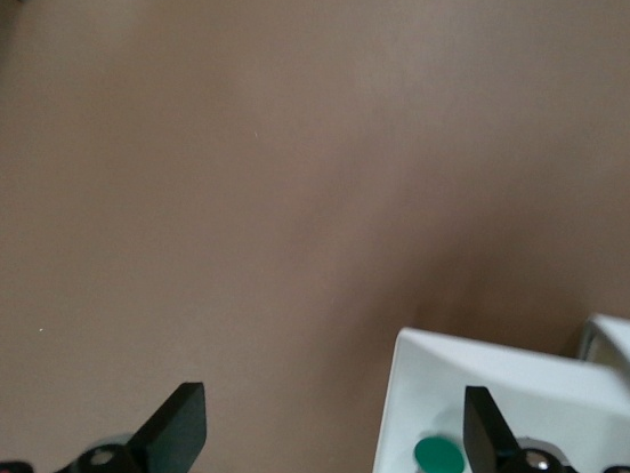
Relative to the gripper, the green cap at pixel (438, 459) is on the right.
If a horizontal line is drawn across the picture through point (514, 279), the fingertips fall below it.
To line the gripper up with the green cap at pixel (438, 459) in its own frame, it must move 12.6 centimeters down.
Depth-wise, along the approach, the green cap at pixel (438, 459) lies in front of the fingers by 15.1 centimeters.
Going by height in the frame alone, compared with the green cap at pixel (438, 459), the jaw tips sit higher.
